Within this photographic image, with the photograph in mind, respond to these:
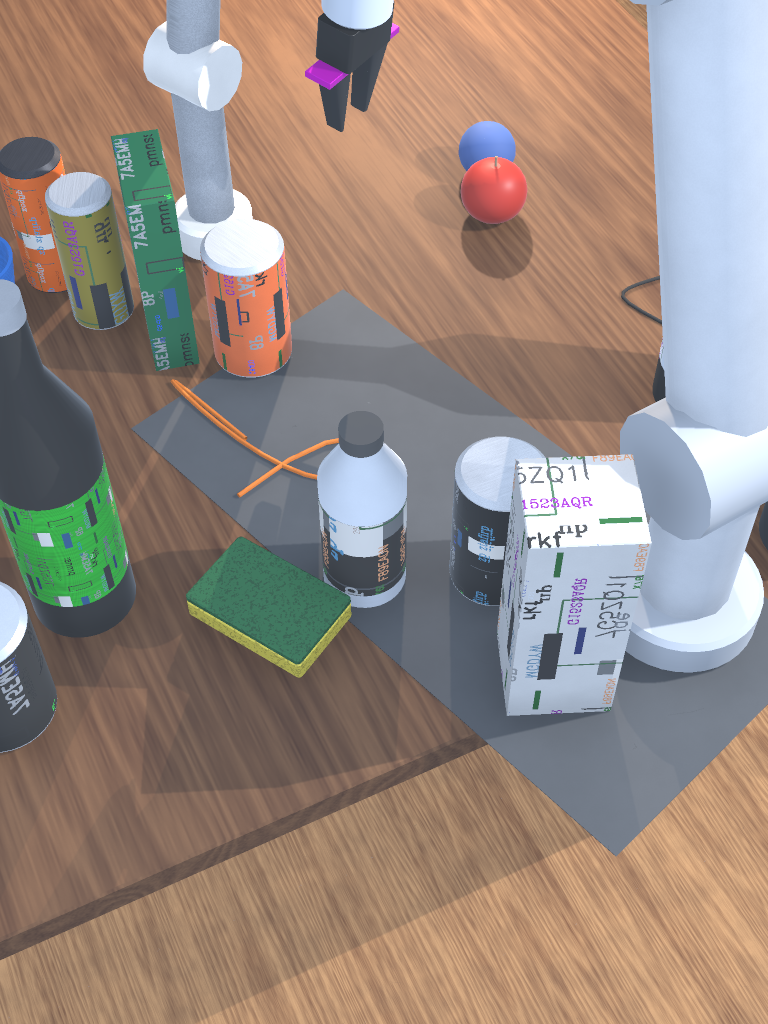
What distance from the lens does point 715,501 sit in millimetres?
838

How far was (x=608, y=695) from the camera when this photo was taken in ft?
3.148

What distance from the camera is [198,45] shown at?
1107 millimetres

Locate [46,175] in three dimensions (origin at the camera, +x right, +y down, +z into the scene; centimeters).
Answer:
(-27.5, -27.4, 114.1)

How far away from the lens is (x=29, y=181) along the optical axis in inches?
44.81

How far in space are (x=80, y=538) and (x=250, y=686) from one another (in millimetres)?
162

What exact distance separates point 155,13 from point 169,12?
0.442m

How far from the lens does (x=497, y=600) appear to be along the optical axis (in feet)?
3.350

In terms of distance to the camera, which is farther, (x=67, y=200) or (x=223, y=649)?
(x=67, y=200)

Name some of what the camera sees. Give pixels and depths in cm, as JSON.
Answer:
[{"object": "sponge", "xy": [269, 606], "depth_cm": 100.4}, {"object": "can", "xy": [247, 297], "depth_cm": 109.8}]

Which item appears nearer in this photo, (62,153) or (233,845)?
(233,845)

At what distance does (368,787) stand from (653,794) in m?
0.192

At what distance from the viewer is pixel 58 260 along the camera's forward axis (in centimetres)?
120.8

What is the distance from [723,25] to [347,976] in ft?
3.913

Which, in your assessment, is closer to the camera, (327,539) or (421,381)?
(327,539)

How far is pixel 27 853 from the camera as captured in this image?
3.002 feet

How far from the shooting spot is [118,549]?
3.217ft

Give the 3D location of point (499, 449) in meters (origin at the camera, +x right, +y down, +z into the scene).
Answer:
(0.080, -0.043, 0.965)
